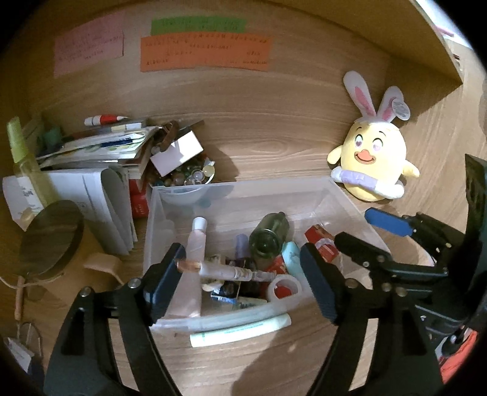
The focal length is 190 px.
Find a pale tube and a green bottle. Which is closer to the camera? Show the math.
Pale tube: pixel (240, 332), depth ~ 15.1 cm
Green bottle: pixel (269, 235), depth ~ 20.7 cm
Depths: 15.1 < 20.7
Closer: pale tube
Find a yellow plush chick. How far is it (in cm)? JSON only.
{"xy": [374, 158], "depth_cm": 28.6}
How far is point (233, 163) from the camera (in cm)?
36.4
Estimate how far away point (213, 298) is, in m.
0.165
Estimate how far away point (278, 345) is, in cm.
15.1
